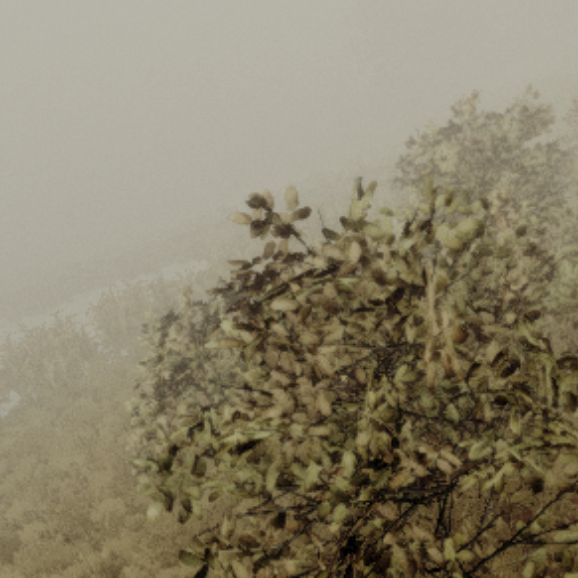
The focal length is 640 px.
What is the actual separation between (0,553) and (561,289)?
8579mm

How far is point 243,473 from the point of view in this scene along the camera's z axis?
15.1 feet

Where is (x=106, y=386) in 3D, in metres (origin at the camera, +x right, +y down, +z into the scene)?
(-4.19, 2.27, 15.53)

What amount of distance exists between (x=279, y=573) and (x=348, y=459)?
2640 mm

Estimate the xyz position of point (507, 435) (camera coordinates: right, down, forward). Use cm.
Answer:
(149, 99, 418)

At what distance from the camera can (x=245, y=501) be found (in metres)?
8.01

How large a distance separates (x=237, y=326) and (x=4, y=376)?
17.8 m

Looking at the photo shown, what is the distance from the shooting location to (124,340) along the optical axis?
19.5 meters

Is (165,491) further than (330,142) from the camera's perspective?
No

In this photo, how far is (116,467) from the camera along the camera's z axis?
1070 centimetres

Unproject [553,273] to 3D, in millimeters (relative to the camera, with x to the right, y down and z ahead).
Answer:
(2988, -184, 6855)

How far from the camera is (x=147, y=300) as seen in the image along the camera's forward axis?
20.7 meters

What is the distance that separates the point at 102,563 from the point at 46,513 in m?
2.78

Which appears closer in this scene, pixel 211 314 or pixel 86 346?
pixel 211 314

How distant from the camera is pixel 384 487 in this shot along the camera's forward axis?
4.69 m

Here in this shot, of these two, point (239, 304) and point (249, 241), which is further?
point (249, 241)

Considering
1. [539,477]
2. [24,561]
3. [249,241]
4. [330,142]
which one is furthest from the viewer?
[330,142]

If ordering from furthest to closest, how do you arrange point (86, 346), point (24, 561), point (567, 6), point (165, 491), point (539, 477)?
point (567, 6)
point (86, 346)
point (24, 561)
point (165, 491)
point (539, 477)

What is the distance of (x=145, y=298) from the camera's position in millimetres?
20689

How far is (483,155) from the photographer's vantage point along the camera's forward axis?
414 inches
